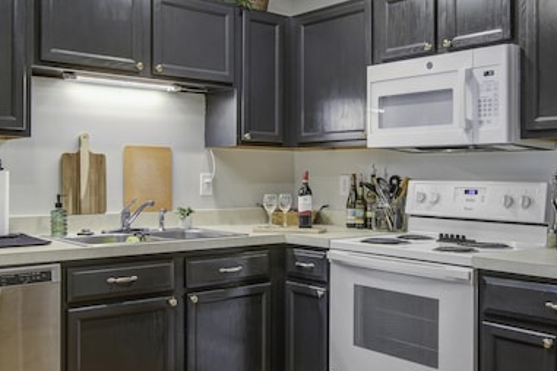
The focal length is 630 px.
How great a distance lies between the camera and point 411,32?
9.80 feet

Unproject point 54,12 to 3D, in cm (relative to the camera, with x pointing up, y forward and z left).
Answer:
(76, 280, 98)

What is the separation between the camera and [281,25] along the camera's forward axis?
359 centimetres

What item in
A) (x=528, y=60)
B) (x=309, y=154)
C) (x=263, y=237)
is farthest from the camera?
(x=309, y=154)

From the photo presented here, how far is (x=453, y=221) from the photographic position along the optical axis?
3.07 meters

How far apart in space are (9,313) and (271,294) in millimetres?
1259

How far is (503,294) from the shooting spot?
7.47ft

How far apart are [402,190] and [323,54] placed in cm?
85

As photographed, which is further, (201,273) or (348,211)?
(348,211)

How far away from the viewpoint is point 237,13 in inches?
134

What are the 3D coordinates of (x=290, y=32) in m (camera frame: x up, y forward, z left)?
(0.87, 3.61, -0.07)

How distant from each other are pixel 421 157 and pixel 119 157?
1594 mm

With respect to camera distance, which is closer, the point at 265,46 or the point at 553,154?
the point at 553,154

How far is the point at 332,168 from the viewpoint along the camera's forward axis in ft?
12.6

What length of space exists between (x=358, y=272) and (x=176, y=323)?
846 mm

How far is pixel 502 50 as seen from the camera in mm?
2560

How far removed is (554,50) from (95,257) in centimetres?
201

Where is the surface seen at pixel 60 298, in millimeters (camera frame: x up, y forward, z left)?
(-443, 2500, 851)

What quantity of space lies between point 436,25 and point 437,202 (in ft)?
2.82

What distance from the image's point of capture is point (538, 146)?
276 cm

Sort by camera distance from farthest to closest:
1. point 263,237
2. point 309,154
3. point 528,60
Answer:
point 309,154, point 263,237, point 528,60

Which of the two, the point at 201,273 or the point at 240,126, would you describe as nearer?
the point at 201,273

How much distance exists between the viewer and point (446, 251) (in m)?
2.54
